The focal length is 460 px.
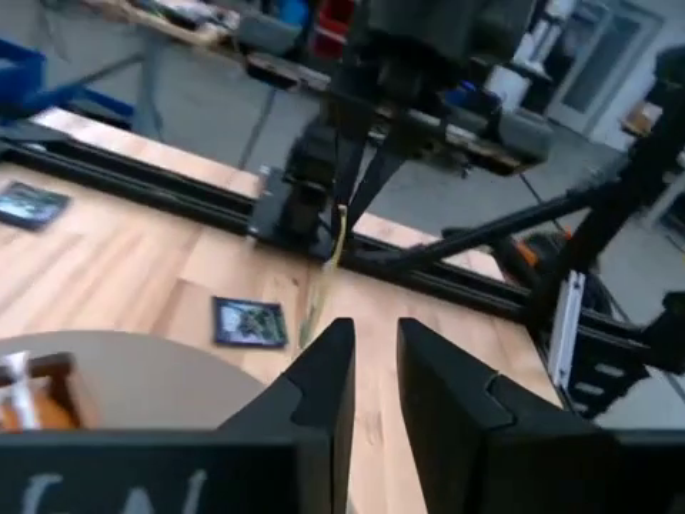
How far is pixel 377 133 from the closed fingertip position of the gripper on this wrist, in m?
0.181

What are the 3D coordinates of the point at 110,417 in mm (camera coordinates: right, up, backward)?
(-174, -121, -341)

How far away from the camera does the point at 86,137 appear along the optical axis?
63.8 cm

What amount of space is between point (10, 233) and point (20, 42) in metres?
2.897

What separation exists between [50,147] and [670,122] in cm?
73.9

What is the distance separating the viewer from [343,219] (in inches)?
10.70

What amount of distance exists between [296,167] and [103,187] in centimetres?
24.3

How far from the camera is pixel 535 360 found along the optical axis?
610 mm

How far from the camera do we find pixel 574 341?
0.678 metres

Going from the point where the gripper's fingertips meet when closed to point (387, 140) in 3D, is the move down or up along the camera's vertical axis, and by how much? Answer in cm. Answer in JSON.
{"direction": "up", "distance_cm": 8.3}

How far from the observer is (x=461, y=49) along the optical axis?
20.7 centimetres

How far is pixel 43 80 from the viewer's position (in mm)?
2361

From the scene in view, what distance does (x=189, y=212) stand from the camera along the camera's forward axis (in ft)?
1.916

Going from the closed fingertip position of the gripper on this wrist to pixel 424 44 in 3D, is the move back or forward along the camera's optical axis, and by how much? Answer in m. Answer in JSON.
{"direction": "forward", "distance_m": 0.102}

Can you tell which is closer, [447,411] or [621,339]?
[447,411]

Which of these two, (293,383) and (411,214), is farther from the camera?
(411,214)

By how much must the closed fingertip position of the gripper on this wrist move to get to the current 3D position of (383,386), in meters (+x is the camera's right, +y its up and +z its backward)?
(0.033, -0.112, -0.363)

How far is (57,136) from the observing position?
0.591m

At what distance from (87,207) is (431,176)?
3.354 metres

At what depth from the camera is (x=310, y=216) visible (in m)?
0.587

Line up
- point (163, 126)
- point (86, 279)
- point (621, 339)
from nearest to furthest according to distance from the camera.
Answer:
point (86, 279) < point (621, 339) < point (163, 126)

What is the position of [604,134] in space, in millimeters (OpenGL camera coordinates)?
(2798, 1303, -4959)

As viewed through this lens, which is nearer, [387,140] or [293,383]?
[293,383]

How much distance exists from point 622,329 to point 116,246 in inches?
28.92

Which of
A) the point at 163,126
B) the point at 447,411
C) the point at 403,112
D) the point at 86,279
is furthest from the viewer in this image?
the point at 163,126

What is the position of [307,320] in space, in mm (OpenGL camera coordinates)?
(-38, -68, -497)

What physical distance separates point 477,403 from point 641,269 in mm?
4046
